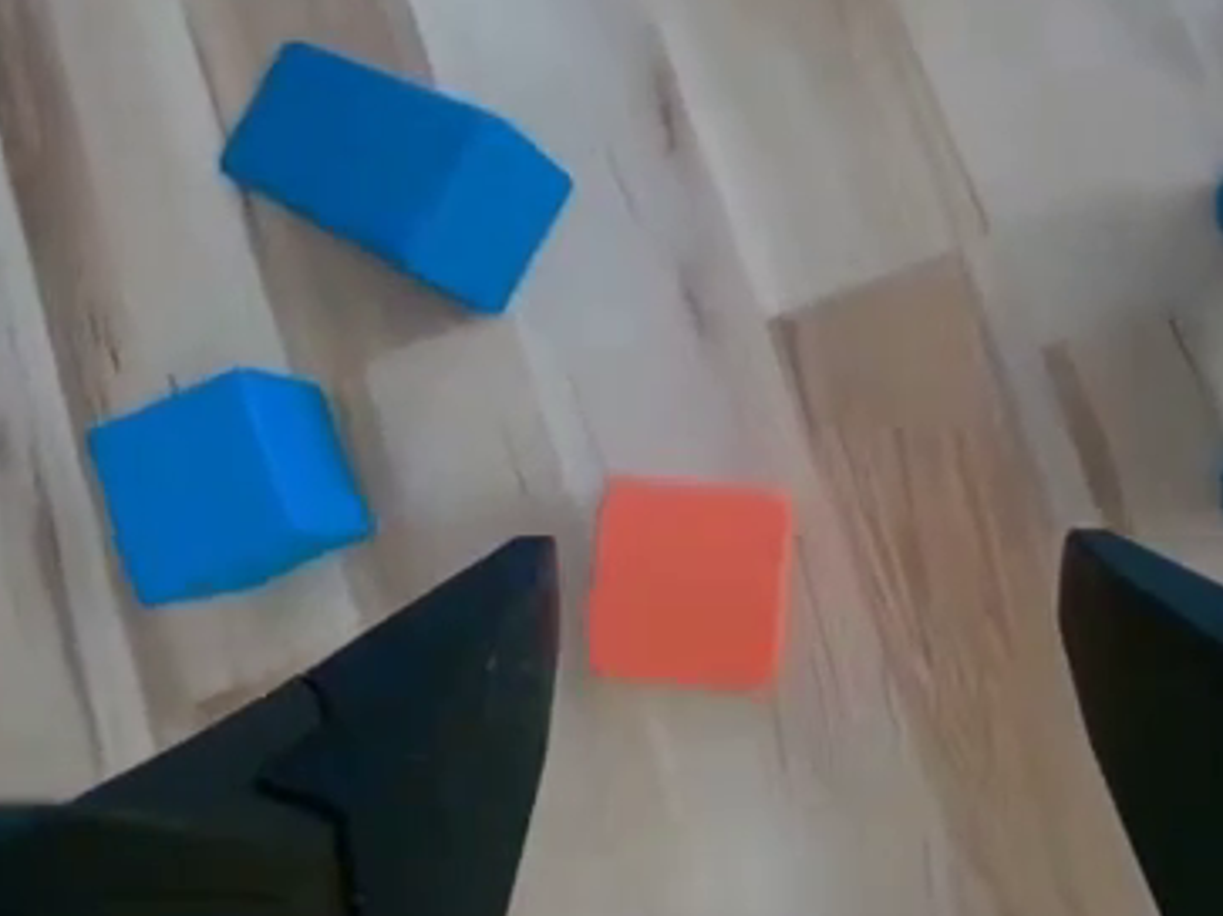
narrower than 10 mm, the orange cube at [692, 540]? Reply YES or NO.
Answer: NO.
If you stretched a string from the blue block at [385, 163] straight to the small blue cube at [230, 489], how long would it be?
Answer: Approximately 61 mm.
Could you estimate how far the blue block at [385, 163] is from the camera?
Answer: Approximately 191 mm.
Estimate the blue block at [385, 163]'s real width, not how big it looks in the image.
Answer: Approximately 29 mm.
